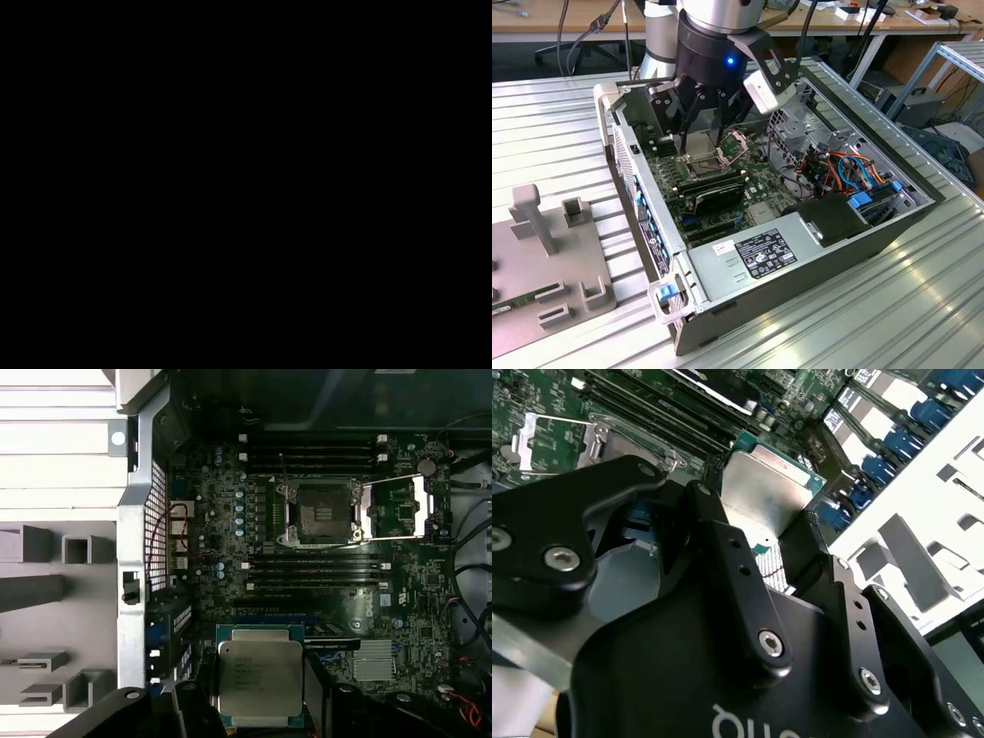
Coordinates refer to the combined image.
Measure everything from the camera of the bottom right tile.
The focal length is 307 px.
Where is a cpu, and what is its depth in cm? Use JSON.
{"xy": [765, 492], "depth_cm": 14.7}
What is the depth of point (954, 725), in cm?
8.0
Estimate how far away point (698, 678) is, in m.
0.061
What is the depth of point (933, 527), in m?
0.375
